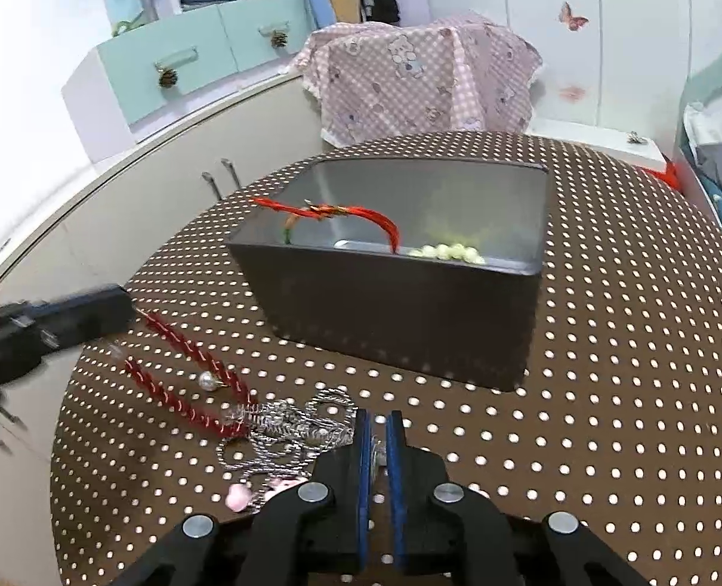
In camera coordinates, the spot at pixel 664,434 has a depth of 113 mm.
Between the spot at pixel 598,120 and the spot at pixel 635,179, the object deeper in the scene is the spot at pixel 598,120.
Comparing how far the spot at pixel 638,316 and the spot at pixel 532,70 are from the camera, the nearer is the spot at pixel 638,316.
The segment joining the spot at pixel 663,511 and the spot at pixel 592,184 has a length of 274 mm.
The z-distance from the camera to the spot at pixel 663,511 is 89 mm.
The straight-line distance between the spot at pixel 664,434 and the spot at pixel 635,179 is 262 mm.
